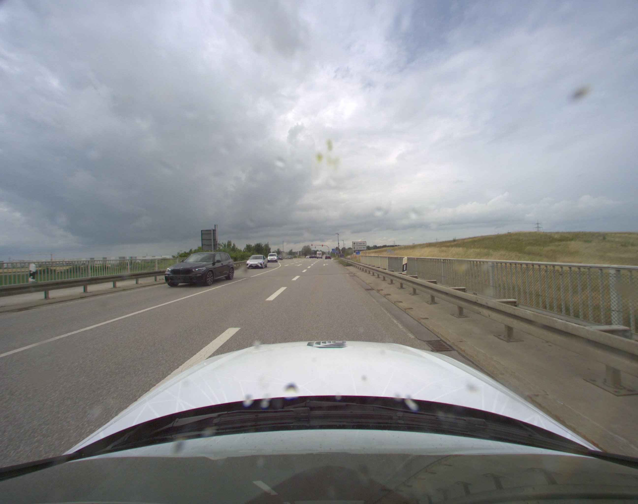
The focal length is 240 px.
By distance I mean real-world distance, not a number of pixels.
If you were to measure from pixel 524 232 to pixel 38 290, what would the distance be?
90.7 metres

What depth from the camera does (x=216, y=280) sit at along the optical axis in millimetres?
12829

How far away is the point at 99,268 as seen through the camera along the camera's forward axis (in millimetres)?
13279

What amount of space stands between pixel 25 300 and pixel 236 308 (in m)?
8.24

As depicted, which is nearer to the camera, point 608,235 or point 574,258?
point 574,258

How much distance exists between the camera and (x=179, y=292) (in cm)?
1009

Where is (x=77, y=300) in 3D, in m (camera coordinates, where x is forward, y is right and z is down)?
(8.49, -8.75, 1.75)

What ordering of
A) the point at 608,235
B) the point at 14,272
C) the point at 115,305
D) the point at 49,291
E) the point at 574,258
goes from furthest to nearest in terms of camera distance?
the point at 608,235
the point at 574,258
the point at 14,272
the point at 49,291
the point at 115,305

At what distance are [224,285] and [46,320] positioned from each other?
6.61m

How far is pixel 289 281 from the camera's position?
13.6 metres

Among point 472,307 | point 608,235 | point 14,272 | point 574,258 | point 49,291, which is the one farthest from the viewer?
point 608,235

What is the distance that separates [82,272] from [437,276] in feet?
55.2

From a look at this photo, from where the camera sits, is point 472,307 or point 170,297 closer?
point 472,307

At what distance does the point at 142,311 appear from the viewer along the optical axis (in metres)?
6.56

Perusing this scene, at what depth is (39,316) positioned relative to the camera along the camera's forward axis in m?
6.31

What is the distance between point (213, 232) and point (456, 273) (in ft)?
106

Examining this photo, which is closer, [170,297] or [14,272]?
[170,297]

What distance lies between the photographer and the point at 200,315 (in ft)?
20.0

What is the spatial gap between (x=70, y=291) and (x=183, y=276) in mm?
4574

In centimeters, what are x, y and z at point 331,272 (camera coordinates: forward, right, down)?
(2039, 68, 180)

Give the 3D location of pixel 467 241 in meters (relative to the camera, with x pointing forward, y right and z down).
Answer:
(59.00, 35.59, -2.17)

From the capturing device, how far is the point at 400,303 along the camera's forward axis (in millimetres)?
6634

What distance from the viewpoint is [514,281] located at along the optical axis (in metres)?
4.77
